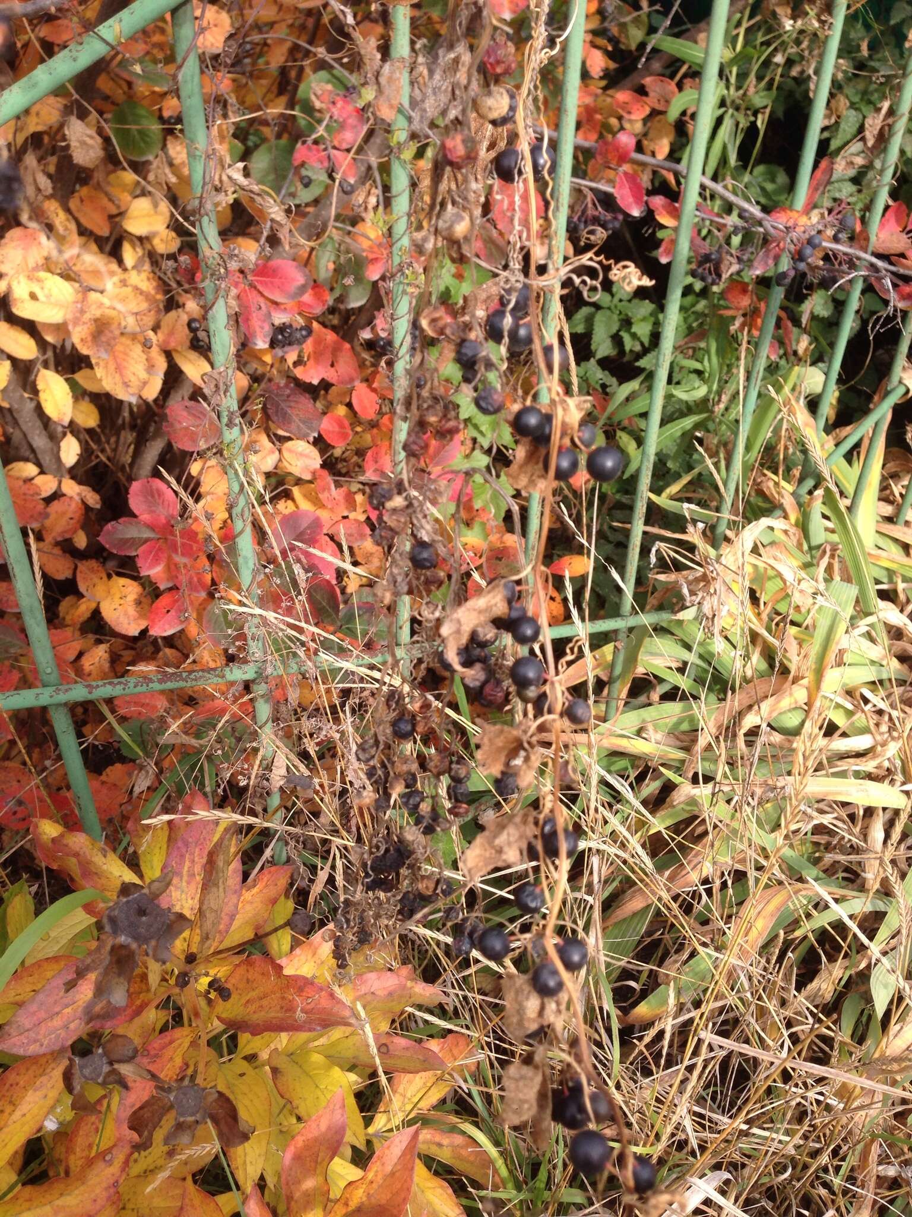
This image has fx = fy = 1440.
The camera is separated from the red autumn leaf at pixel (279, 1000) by 0.69 m.
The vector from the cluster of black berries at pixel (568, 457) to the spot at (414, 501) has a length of 0.08 m.
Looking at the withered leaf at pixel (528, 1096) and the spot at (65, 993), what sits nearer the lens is the withered leaf at pixel (528, 1096).
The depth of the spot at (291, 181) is 1.01 m.
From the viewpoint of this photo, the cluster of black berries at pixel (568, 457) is 0.56 m away.
